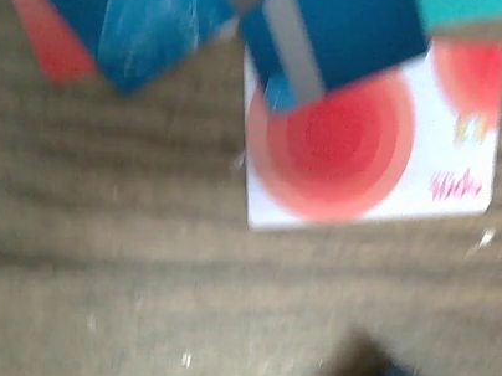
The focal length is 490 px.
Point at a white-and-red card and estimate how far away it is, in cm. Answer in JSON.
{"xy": [398, 145], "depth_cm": 15.4}
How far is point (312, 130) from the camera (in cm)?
14.5
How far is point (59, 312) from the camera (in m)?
0.137
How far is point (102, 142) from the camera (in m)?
0.129
